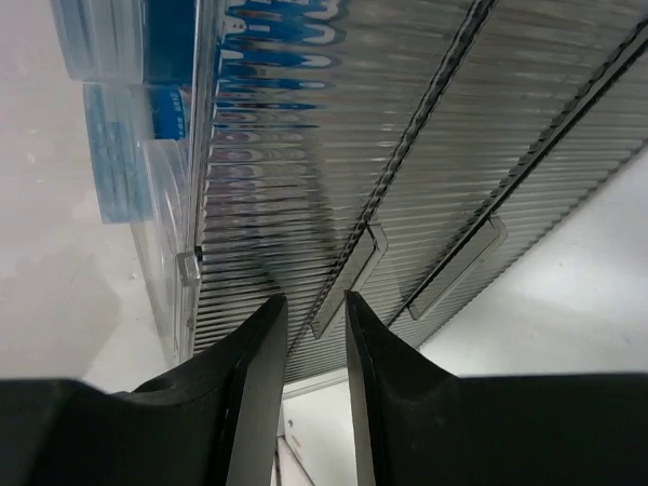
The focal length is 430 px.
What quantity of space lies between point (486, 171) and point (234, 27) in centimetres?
8.9

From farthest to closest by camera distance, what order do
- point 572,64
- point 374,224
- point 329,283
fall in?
point 329,283
point 374,224
point 572,64

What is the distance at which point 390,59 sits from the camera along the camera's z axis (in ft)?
0.284

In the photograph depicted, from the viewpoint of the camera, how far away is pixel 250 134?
0.298 feet

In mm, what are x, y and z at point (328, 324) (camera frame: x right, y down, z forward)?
(2, 36, 188)

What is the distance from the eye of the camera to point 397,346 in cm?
9.4

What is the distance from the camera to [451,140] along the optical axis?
0.374 feet

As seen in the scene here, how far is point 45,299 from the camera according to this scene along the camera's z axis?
1.591ft

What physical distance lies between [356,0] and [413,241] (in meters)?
0.094

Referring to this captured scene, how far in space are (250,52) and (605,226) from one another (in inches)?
6.19

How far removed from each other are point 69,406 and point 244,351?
59 millimetres

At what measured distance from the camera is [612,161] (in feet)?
0.499

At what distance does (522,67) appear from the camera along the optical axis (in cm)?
9.9

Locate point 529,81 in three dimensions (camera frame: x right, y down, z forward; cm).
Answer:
(5.1, -4.0, 10.4)

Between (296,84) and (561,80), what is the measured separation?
71 millimetres

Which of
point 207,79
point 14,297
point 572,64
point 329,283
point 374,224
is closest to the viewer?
point 207,79

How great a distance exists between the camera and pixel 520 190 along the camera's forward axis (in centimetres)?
14.9

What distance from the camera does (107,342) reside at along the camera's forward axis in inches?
20.36

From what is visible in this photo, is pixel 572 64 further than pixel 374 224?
No

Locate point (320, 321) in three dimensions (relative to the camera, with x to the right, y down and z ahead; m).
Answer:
(-0.002, 0.033, 0.182)

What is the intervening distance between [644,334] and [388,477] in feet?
0.481

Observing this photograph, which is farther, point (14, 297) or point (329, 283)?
point (14, 297)

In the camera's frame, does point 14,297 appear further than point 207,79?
Yes
